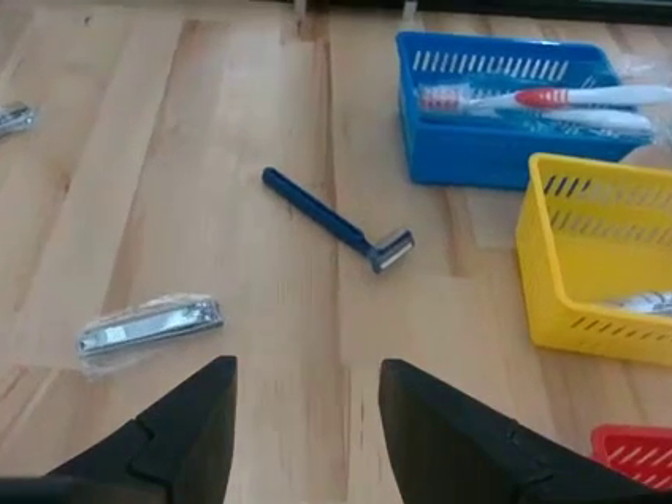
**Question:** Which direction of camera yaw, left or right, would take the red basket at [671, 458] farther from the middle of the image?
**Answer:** Left

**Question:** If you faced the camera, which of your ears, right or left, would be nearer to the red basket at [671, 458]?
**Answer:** Left

